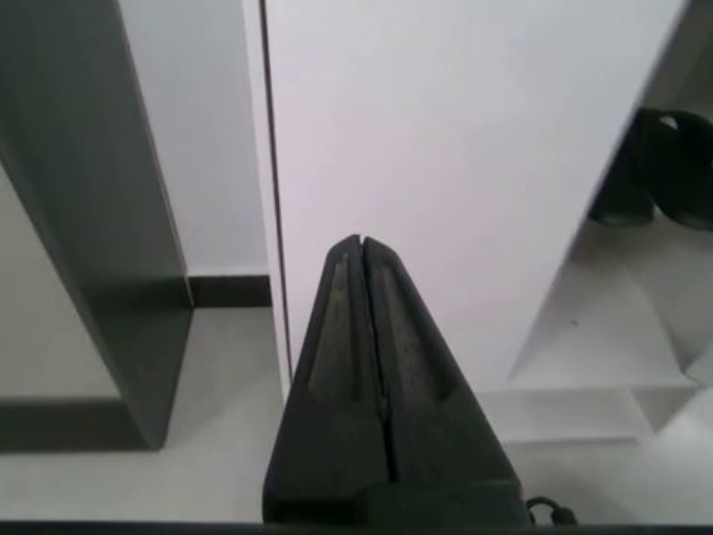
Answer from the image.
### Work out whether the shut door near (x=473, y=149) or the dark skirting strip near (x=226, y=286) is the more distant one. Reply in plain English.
The more distant is the dark skirting strip.

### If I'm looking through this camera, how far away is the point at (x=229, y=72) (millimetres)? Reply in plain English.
The point at (x=229, y=72) sits about 559 mm away.

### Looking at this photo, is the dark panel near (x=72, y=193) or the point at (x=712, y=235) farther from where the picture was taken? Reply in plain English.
The point at (x=712, y=235), it's more distant.

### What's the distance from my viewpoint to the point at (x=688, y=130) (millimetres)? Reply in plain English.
The point at (x=688, y=130) sits about 521 mm away.

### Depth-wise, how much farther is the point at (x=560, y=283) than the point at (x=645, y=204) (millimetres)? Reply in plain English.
by 218 mm

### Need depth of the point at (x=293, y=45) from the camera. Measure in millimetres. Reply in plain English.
The camera is 288 mm from the point at (x=293, y=45).

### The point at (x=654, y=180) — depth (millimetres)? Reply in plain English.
About 490 mm.

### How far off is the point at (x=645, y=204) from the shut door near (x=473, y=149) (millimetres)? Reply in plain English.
Estimated: 216 mm.

